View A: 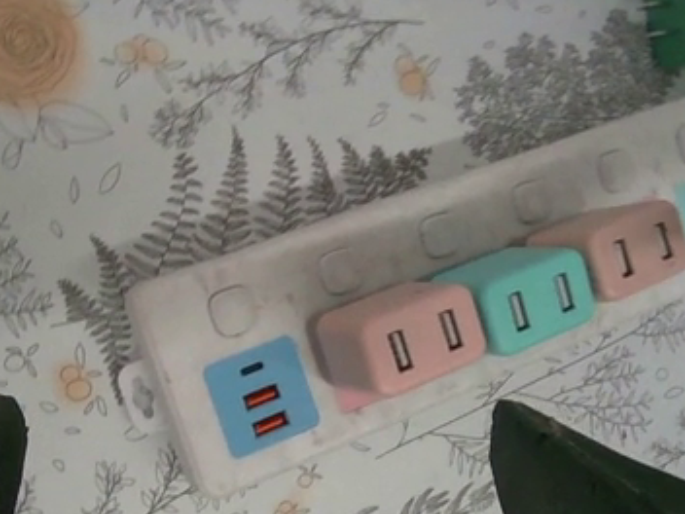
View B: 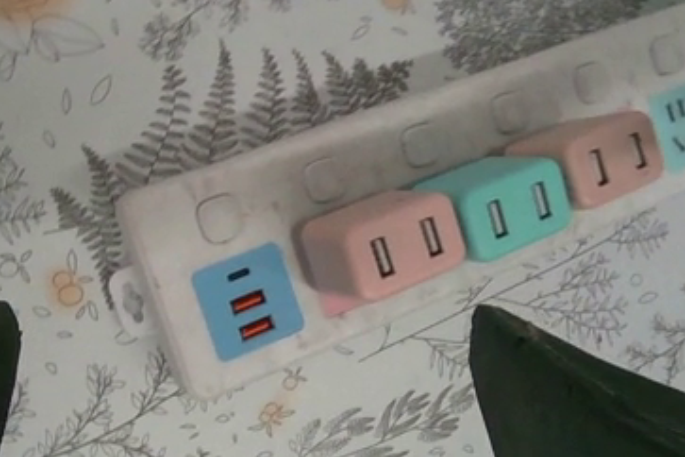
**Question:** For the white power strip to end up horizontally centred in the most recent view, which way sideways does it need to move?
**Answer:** right

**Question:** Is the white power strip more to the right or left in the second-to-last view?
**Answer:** left

